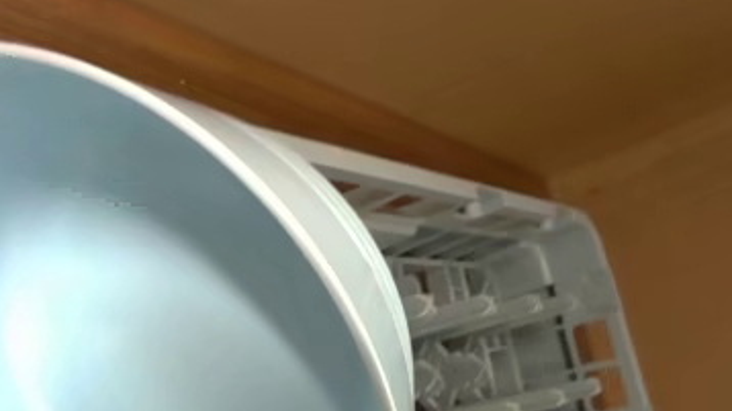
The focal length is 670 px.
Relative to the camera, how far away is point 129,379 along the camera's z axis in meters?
0.146

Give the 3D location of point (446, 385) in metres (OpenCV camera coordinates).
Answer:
(0.050, 0.111, 0.406)

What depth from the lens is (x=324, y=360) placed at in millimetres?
134

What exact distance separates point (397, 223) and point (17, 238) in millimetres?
235

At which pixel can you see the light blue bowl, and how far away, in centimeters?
(64,346), 14.3 centimeters

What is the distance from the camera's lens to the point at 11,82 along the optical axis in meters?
0.097

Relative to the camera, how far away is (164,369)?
145 millimetres

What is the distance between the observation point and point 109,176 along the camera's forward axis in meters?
0.127

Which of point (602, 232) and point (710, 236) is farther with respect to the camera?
point (602, 232)

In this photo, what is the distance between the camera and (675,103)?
1.818ft

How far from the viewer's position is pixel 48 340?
0.466ft

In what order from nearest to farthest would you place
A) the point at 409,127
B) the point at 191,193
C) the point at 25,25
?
the point at 191,193
the point at 25,25
the point at 409,127

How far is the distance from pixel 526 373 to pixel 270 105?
257 mm

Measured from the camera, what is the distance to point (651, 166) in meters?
0.605

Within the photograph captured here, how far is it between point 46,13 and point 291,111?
0.148m

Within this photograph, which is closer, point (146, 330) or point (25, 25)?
point (146, 330)

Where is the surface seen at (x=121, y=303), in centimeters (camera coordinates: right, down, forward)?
(-5.1, 2.1, 14.2)

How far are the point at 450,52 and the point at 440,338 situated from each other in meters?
0.183
